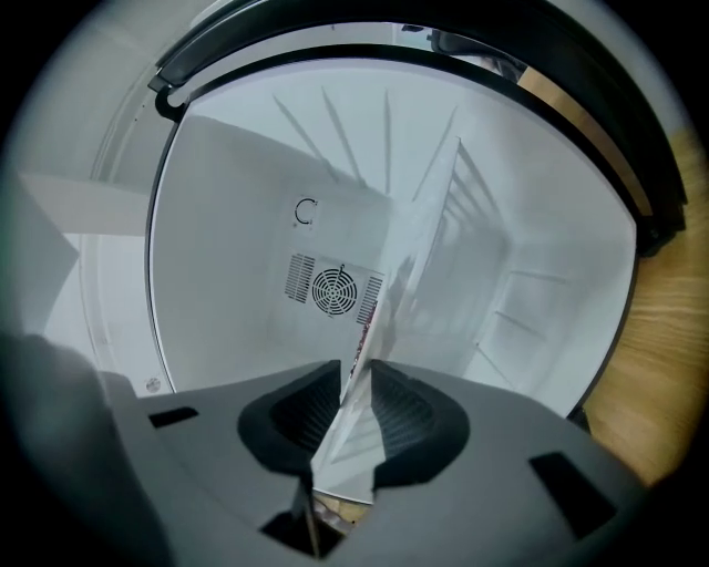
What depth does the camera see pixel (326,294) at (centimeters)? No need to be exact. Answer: Roughly 28 centimeters from the viewpoint.
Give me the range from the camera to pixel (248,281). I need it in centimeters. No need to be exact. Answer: The camera is 25 centimeters from pixel (248,281).
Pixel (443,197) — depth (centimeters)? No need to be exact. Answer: Depth: 9 centimeters.
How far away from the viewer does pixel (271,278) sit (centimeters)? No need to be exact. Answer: It's 30 centimeters away.
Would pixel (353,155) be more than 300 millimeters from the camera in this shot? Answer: No.
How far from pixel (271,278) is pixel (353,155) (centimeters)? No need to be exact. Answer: Roughly 25 centimeters in a straight line.
